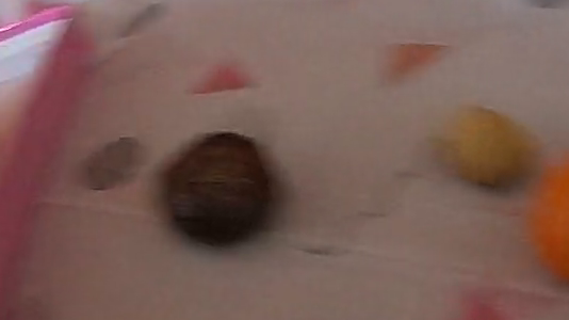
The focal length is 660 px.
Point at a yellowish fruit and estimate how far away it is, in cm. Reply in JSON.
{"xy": [485, 146], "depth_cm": 21.3}
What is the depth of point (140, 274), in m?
0.219
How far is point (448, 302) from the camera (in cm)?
19.3
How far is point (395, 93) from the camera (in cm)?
26.0
